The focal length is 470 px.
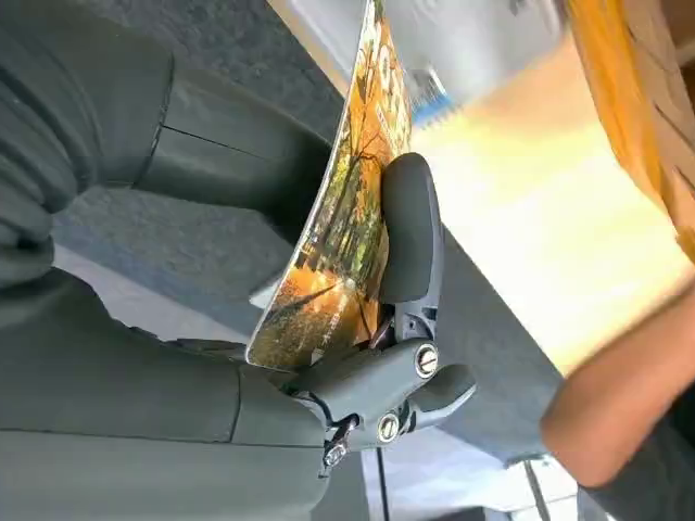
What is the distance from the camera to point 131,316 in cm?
164.4

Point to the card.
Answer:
[351,217]

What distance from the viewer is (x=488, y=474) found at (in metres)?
3.728

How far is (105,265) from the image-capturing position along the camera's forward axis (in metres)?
1.435

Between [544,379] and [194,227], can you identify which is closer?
[194,227]

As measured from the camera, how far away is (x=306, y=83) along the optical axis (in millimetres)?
1018

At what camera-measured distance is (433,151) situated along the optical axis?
10.02 inches

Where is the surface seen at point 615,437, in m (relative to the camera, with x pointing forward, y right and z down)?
(0.471, 0.281, 0.187)

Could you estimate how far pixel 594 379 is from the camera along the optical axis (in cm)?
46.5

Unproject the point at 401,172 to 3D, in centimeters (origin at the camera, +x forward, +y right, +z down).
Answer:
(13.0, 1.5, -2.4)

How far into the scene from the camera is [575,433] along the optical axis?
488 millimetres

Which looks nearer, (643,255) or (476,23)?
(476,23)

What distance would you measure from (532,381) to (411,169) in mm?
2606

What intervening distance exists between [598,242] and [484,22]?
223 millimetres

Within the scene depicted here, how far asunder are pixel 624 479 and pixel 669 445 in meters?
0.074

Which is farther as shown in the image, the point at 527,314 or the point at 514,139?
the point at 527,314

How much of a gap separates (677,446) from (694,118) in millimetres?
610

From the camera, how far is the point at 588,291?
38.3cm
